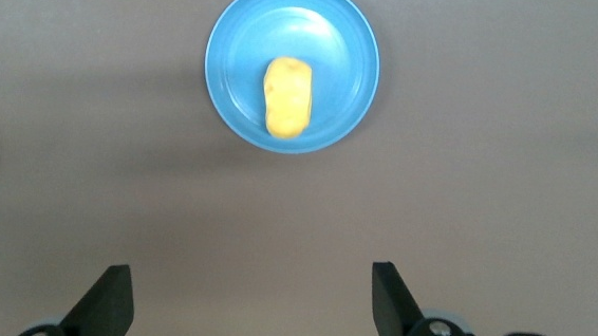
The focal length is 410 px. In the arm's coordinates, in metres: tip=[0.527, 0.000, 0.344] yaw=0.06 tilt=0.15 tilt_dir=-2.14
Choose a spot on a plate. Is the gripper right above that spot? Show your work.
Plate: at (294, 17)
Where the gripper would land: (289, 115)
Gap right in the picture ≈ 0.002 m
Gap up in the picture ≈ 0.104 m
Picture right, in the arm's axes = (cos(yaw), sin(yaw)) = (cos(0.06), sin(0.06)) = (0.998, 0.060)
Picture up, in the arm's axes = (-sin(yaw), cos(yaw)) = (-0.060, 0.998)
Move = gap right × picture right + gap up × picture up = 0.002 × (0.998, 0.060) + 0.104 × (-0.060, 0.998) = (-0.004, 0.104) m
New position = tip + move = (0.527, 0.000) + (-0.004, 0.104) = (0.523, 0.104) m
Length of the move = √((-0.004)² + 0.104²) = 0.104 m
Lined up (within 0.02 m)? 0.104 ≥ 0.02, so no
